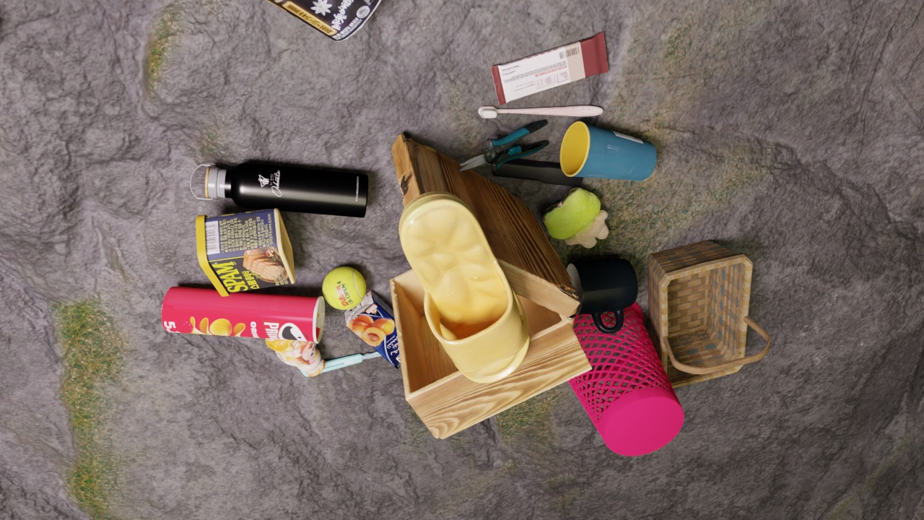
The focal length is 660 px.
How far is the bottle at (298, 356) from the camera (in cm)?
105.1
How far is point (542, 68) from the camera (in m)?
0.892
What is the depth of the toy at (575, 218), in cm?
102.1
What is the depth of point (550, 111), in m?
0.920
